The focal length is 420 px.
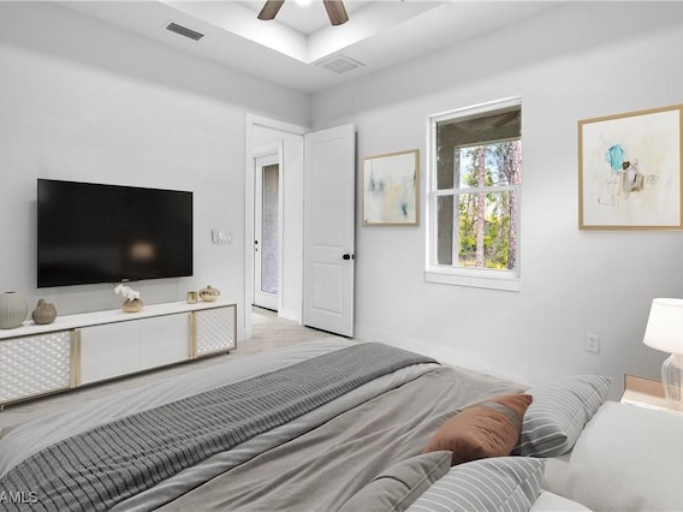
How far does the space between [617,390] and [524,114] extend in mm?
2104

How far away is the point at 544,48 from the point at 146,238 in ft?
11.6

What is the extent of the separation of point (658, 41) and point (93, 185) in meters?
4.08

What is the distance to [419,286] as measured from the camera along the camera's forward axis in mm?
3956

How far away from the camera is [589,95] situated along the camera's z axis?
9.57 ft

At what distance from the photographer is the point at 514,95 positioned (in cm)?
330

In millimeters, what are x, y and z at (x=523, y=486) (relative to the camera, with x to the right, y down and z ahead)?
(407, 515, 934)

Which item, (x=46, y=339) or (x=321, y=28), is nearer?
(x=46, y=339)

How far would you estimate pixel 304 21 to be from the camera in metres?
3.81

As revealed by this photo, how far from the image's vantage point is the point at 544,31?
3138 millimetres

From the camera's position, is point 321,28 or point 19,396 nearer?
point 19,396

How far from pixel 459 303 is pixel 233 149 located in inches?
106

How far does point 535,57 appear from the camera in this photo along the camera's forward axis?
3181 mm

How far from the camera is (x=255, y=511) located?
3.08 feet

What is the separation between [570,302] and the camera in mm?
3037

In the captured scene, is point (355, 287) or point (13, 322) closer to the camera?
point (13, 322)

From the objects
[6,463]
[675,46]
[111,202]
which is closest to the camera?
[6,463]

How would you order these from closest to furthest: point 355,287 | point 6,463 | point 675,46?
point 6,463
point 675,46
point 355,287

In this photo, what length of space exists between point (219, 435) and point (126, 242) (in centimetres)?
277

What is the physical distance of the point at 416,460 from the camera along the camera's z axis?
0.97m

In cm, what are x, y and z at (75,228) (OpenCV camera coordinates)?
(-204, -21, 318)

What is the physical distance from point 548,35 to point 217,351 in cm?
375

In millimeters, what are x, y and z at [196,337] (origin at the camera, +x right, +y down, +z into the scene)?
(-1268, 710, 3642)
